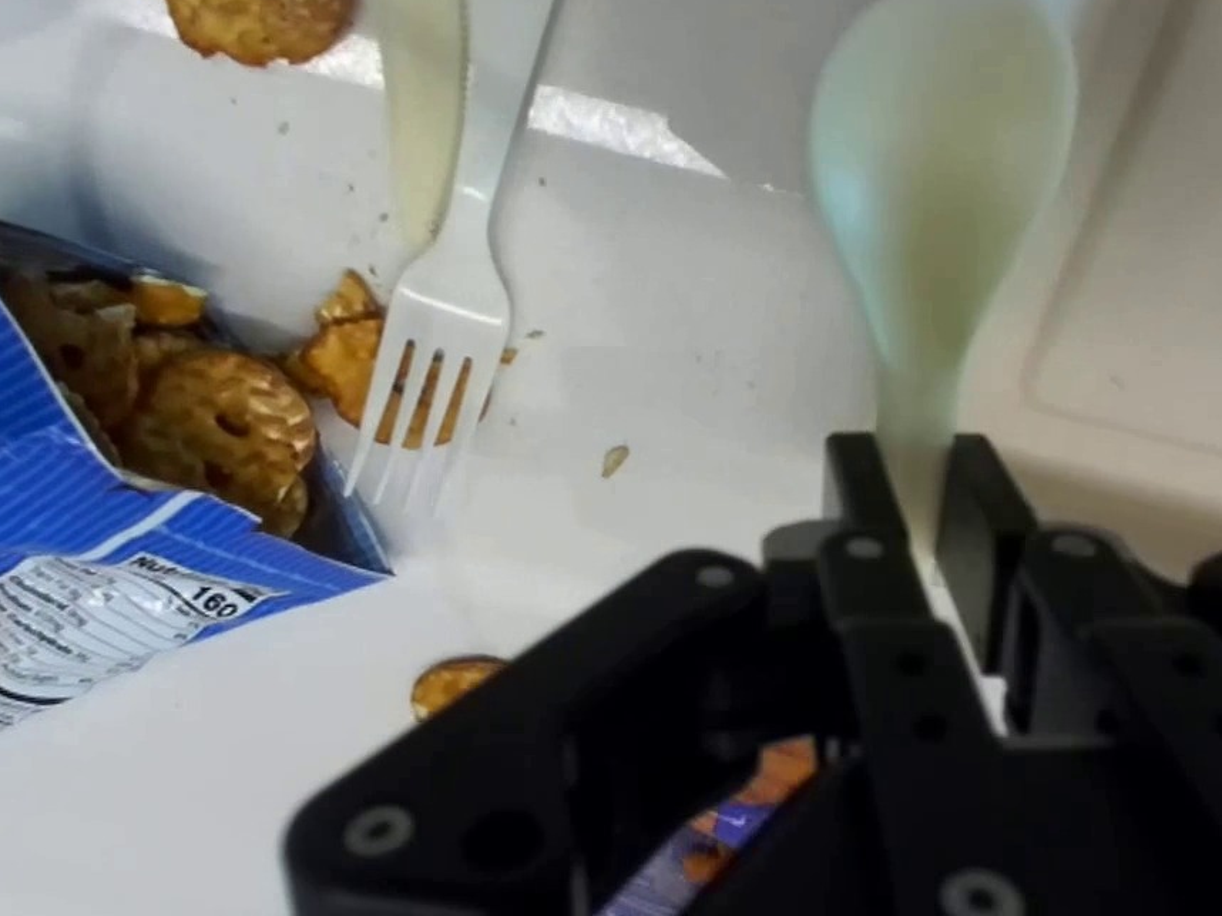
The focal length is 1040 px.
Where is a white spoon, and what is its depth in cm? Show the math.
Pixel: (942, 133)
Opposite edges: (809, 183), (1012, 268)
Span in the image = sqrt((1012 - 809)**2 + (268 - 183)**2) = 220 px
Real span ~ 3.4 cm
Distance = focal length * real span / span in the image = 1040 * 3.4 / 220 = 16.1 cm
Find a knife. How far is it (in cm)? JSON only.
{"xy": [418, 77], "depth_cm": 21.4}
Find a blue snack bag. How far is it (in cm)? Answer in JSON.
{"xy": [10, 460], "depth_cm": 20.0}
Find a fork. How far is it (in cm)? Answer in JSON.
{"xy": [457, 275], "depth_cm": 23.2}
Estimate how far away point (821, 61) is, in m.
0.209
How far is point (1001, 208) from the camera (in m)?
0.157
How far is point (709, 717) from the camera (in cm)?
12.0
